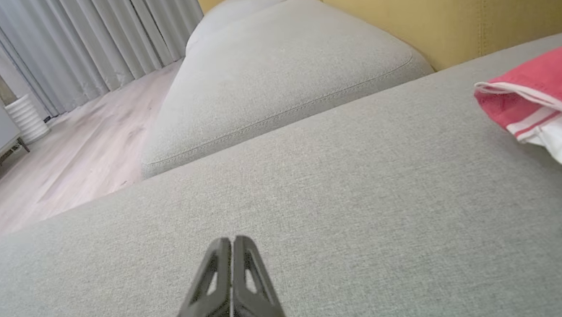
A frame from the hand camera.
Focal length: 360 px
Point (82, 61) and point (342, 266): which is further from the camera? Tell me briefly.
I think point (82, 61).
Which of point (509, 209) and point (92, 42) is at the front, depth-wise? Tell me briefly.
Point (509, 209), I think.
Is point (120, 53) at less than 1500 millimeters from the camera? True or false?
False
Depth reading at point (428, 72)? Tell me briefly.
Approximately 636 millimeters.
